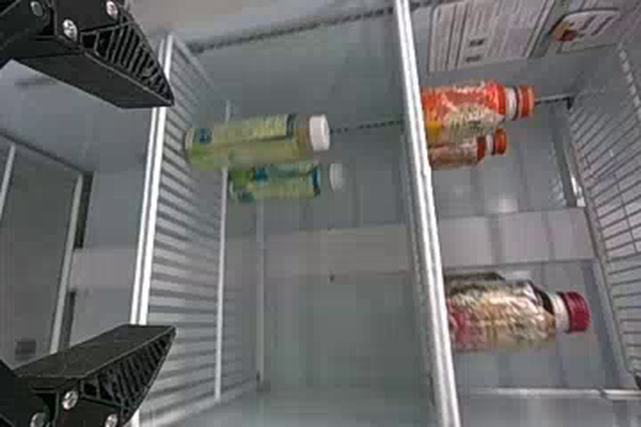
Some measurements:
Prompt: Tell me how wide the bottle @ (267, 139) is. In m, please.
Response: About 0.058 metres across.

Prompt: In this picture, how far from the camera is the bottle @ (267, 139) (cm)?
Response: Roughly 45.7 centimetres.

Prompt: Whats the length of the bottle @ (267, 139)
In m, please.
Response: Around 0.178 metres long.

